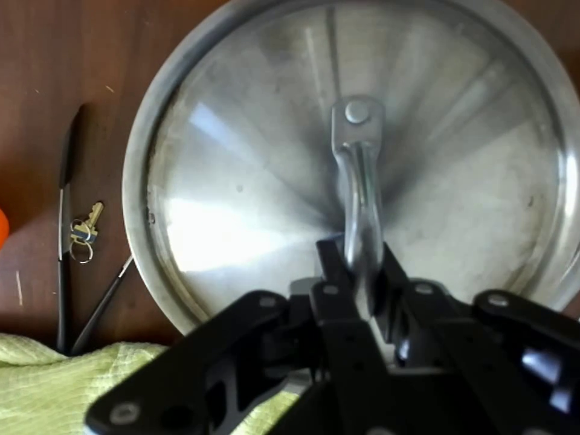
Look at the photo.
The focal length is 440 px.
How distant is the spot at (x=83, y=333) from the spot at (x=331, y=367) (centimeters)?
~43.6 cm.
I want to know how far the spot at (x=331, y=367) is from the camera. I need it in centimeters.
~8.9 cm.
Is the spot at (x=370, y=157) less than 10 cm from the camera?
No.
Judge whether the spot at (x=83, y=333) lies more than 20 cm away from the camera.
Yes.
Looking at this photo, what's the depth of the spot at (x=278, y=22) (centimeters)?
~16.3 cm.
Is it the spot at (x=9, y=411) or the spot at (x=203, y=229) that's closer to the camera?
The spot at (x=203, y=229).
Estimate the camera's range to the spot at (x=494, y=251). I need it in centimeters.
~19.2 cm.
